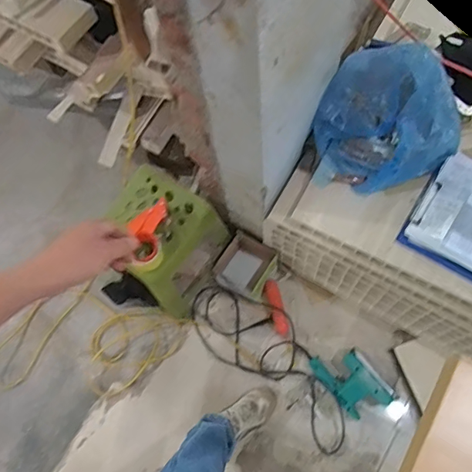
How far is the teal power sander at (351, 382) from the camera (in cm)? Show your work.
Opposite edges: (309, 359), (359, 417)
True span ≈ 21.6 cm
Apparent span = √((359 - 309)² + (417 - 359)²) = 77 px
Focal length ≈ 440 px
Depth = focal length · true span / apparent span = 440 · 21.6 / 77 = 123.4 cm
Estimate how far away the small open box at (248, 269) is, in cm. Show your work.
Opposite edges: (224, 251), (272, 278)
True span ≈ 16.5 cm
Apparent span = √((272 - 224)² + (278 - 251)²) = 55 px
Depth = focal length · true span / apparent span = 440 · 16.5 / 55 = 132.0 cm
